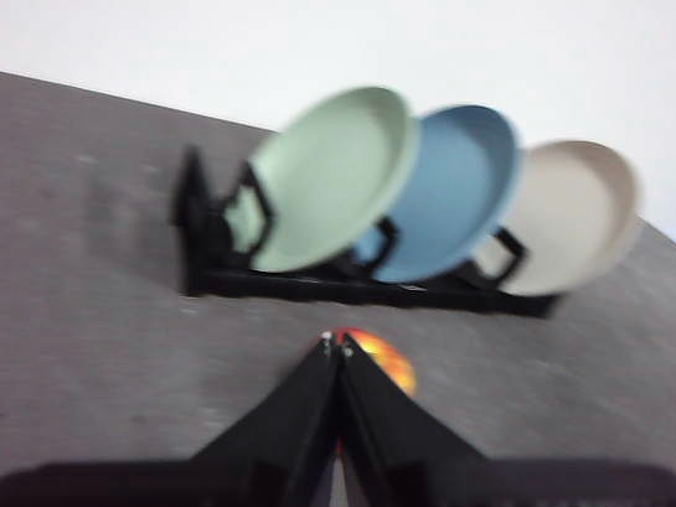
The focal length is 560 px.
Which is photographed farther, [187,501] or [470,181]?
[470,181]

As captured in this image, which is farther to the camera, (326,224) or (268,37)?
(268,37)

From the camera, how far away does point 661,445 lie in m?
0.503

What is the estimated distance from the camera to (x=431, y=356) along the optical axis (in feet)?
1.626

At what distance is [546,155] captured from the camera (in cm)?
66.4

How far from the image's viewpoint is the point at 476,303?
58.3 centimetres

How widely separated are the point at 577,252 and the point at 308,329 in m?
0.308

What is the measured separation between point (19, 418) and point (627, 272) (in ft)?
2.651

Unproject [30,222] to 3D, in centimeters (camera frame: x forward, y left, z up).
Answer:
(45.8, 24.9, 2.5)

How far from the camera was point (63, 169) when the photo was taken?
1.786 ft

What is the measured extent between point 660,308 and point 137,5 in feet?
2.582

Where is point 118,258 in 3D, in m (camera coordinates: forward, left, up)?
(0.459, 0.178, -0.004)

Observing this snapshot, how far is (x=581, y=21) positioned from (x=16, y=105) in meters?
0.825

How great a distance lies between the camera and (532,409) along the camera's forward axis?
483 millimetres

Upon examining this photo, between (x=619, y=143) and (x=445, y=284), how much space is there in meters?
0.719

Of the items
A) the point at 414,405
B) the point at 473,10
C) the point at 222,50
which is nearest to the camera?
the point at 414,405

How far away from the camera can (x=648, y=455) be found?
484 millimetres

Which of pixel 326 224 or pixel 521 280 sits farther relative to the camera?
pixel 521 280

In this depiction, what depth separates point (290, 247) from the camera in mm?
481

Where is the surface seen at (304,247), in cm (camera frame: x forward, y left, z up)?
(47.0, 2.8, 0.5)

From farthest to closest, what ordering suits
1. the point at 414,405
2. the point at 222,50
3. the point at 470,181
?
the point at 222,50 > the point at 470,181 > the point at 414,405

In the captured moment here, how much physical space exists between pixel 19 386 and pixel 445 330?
1.165ft

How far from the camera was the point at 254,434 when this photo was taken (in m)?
0.086
